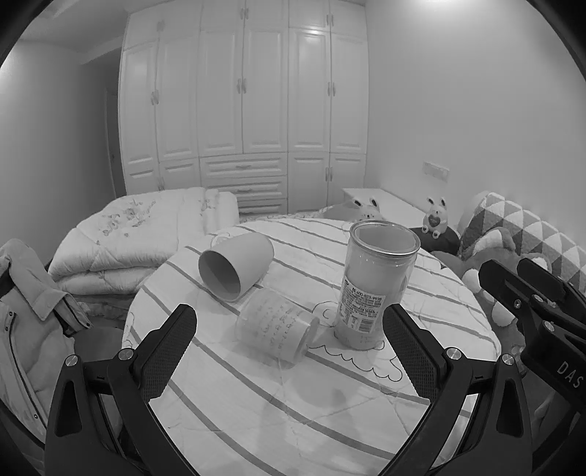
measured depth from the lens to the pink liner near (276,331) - 19.7cm
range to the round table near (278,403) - 16.9cm
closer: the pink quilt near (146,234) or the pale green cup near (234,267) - The pale green cup
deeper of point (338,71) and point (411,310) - Point (338,71)
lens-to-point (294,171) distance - 199.1cm
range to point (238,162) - 185.8cm
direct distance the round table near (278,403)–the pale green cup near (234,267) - 16.3cm
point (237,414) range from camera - 15.5cm
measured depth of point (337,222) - 53.5cm
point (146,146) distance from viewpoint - 161.0cm
